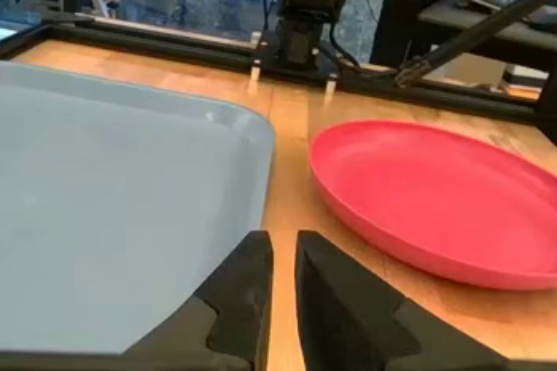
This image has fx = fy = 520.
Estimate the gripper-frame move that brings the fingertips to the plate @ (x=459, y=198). Right 0.200 m, down 0.139 m, forward 0.343 m
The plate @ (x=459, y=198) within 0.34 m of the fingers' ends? No
